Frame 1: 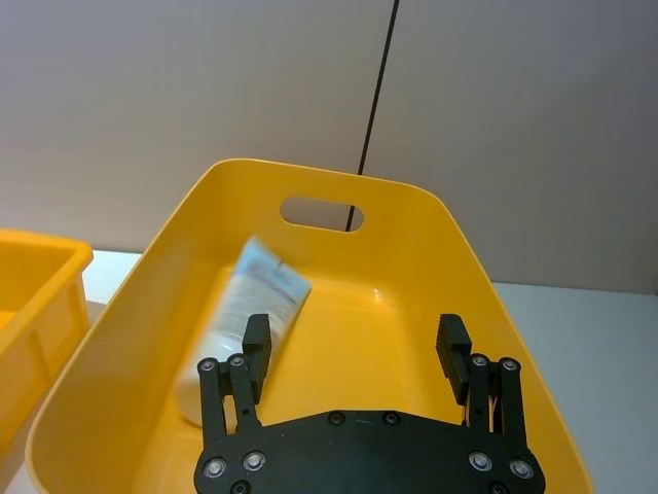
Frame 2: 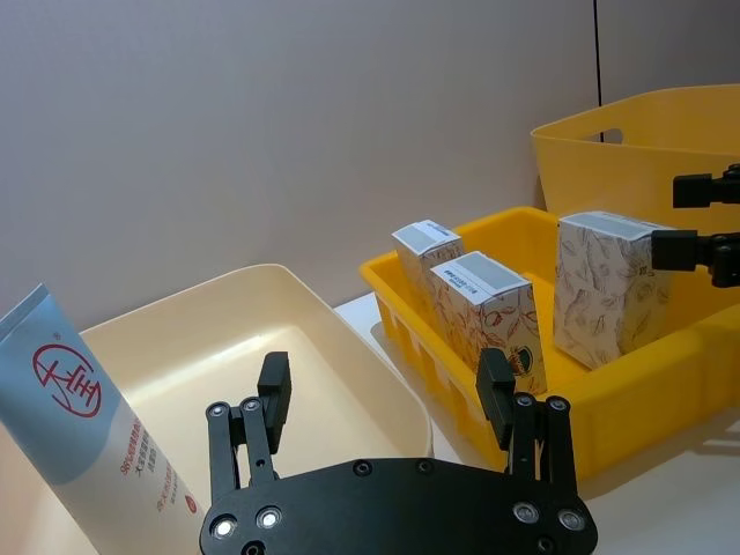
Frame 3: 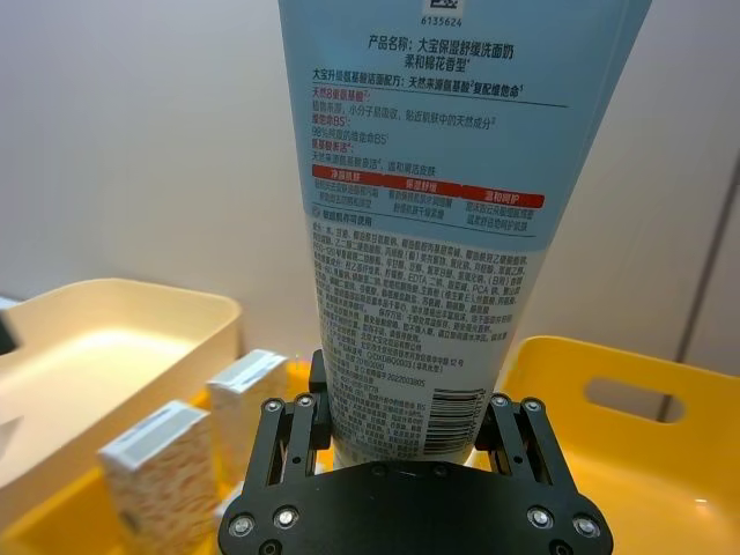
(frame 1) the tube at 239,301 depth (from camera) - 33 cm
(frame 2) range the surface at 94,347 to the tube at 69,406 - 26 cm
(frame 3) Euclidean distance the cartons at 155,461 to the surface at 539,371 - 32 cm
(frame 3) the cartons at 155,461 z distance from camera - 28 cm
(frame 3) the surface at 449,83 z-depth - 8 cm
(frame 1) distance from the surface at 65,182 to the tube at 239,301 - 20 cm
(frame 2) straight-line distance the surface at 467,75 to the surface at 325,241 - 23 cm
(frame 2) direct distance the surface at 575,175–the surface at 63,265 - 50 cm
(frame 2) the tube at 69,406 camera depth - 19 cm
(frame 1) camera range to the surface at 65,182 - 37 cm
